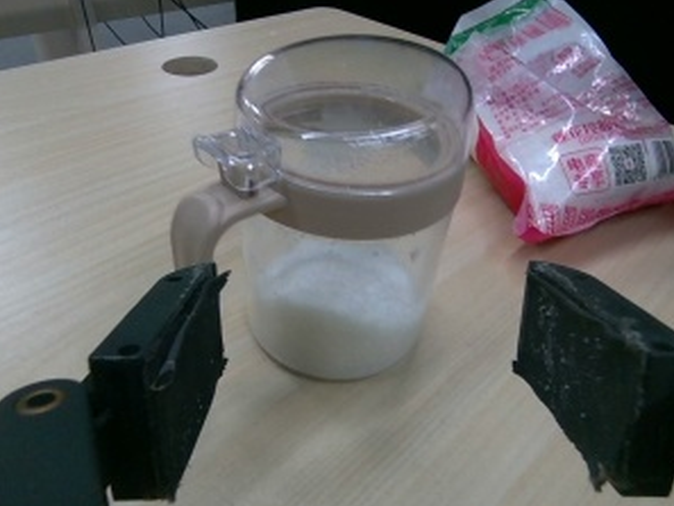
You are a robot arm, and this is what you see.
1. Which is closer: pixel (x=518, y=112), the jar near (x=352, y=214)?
The jar near (x=352, y=214)
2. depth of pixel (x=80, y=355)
0.201 meters
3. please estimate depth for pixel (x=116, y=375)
0.066 meters
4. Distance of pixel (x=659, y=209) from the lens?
0.317 meters
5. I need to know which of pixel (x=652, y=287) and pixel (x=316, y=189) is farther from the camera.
Pixel (x=652, y=287)
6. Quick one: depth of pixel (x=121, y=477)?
0.070 meters
